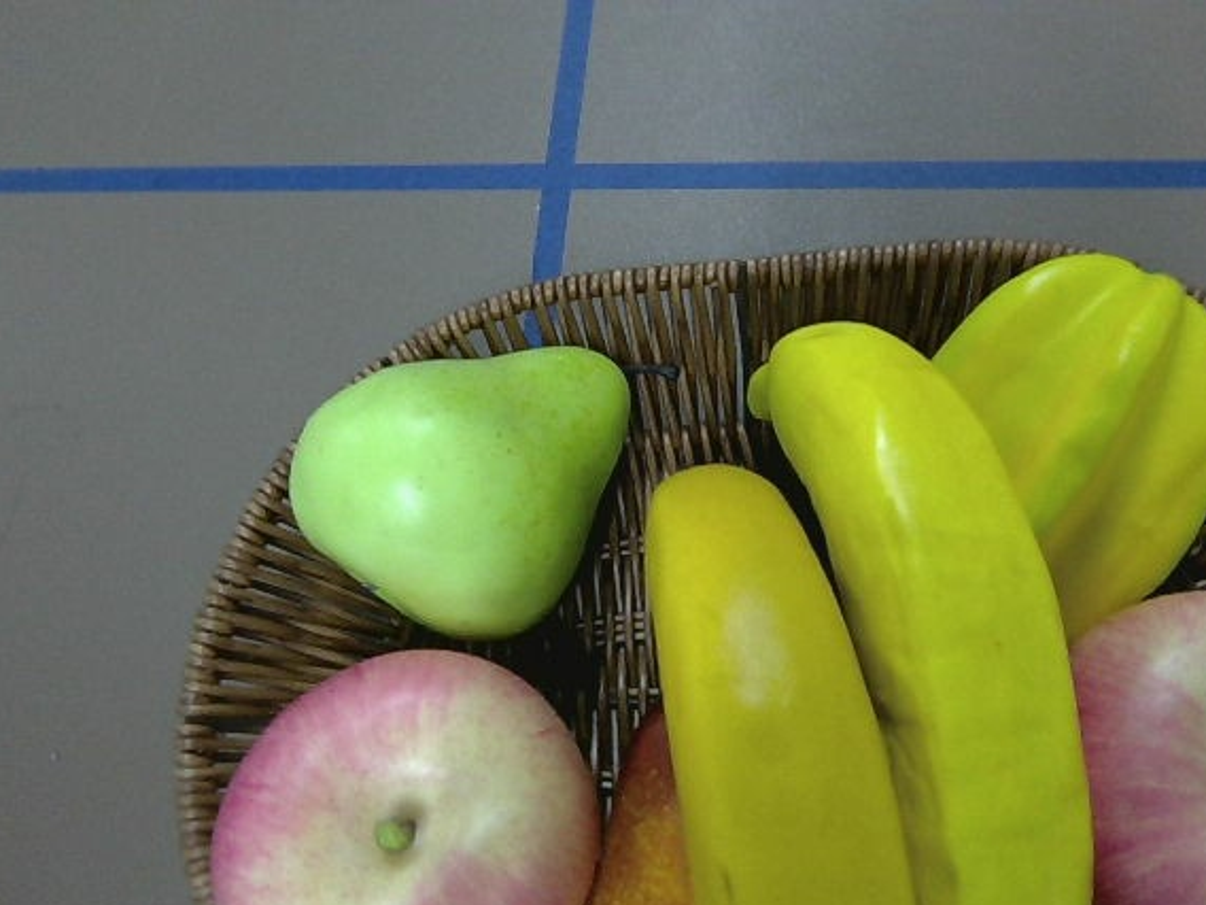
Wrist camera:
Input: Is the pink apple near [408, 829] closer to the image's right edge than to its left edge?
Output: No
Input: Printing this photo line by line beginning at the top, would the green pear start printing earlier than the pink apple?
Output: Yes
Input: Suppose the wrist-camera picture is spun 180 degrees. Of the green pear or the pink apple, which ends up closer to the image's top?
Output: The pink apple
